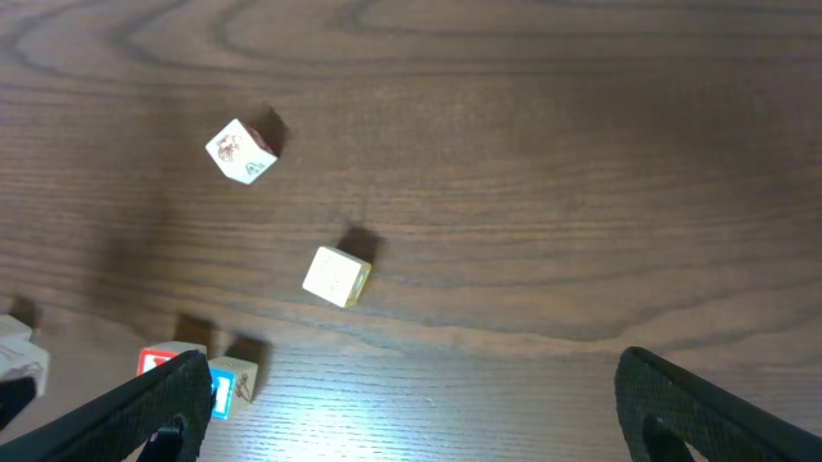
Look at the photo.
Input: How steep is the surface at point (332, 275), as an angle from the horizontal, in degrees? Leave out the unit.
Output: 1
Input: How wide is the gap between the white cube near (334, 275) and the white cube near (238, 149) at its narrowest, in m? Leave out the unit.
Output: 0.08
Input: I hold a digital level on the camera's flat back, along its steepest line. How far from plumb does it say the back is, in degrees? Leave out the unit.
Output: 79
